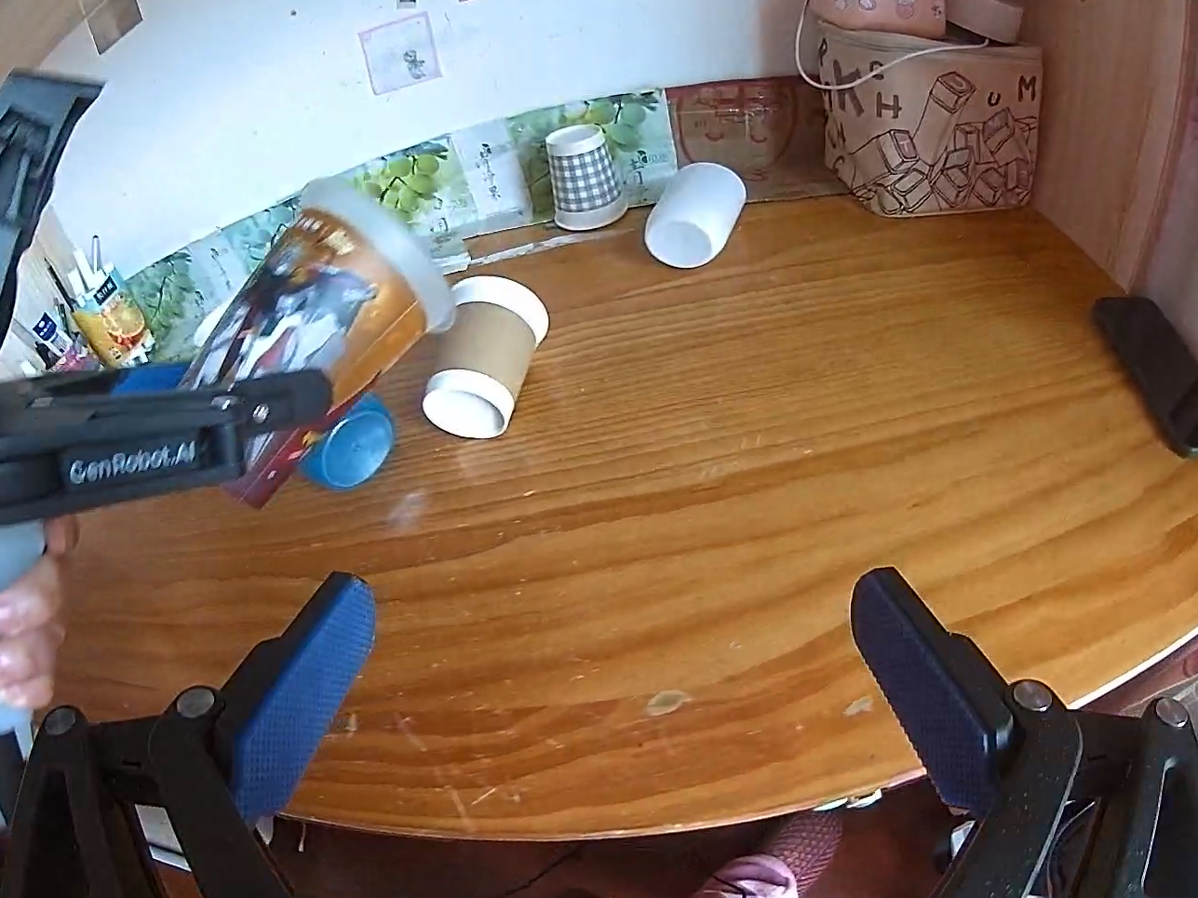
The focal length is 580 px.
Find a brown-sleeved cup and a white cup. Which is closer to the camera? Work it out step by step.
Brown-sleeved cup: pixel (486, 357), depth ≈ 32.3 cm
White cup: pixel (694, 213), depth ≈ 40.4 cm
Compare the depths: 32.3 < 40.4
Closer to the camera: brown-sleeved cup
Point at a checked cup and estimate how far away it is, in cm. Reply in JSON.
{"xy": [586, 179], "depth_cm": 47.9}
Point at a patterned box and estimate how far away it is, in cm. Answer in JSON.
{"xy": [932, 127], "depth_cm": 38.1}
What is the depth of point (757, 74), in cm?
48.1
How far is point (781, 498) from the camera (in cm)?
28.1
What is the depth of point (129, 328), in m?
0.516
